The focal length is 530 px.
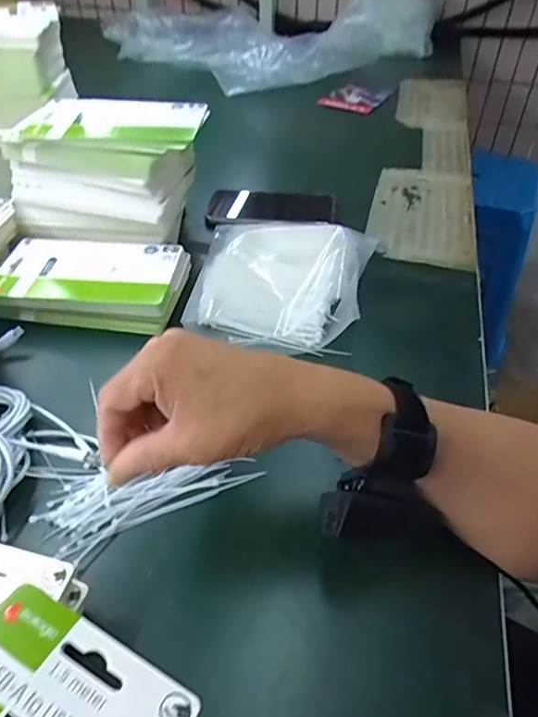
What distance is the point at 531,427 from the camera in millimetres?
356

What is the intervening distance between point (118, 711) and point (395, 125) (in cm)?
91.9

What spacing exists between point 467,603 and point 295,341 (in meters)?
0.259

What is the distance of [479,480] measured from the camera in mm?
324

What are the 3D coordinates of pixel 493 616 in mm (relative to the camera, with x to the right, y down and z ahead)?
(137, 158, 322)

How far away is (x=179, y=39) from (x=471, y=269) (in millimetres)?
892

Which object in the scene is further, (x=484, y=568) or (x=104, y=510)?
(x=104, y=510)

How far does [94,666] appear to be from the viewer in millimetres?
233

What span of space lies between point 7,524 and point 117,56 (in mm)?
1080

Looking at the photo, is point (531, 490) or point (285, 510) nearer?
point (531, 490)

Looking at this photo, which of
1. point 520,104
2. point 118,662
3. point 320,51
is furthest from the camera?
point 520,104

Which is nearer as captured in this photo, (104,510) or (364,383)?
(364,383)

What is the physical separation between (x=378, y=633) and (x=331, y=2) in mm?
1370

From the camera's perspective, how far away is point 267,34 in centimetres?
123.6

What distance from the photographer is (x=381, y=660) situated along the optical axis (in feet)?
1.061

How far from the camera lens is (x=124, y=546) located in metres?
0.375

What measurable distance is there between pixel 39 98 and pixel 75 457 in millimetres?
434

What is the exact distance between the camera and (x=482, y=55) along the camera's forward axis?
47.89 inches

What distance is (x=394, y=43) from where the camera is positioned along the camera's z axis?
113.6 cm

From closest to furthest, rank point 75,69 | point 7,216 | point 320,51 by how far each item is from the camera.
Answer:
1. point 7,216
2. point 320,51
3. point 75,69

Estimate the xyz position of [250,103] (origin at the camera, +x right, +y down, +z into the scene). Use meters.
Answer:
(-0.037, -0.506, 1.041)

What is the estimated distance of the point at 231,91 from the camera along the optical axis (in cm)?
102.3

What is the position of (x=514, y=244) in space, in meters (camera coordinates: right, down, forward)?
(0.545, -0.253, 1.168)
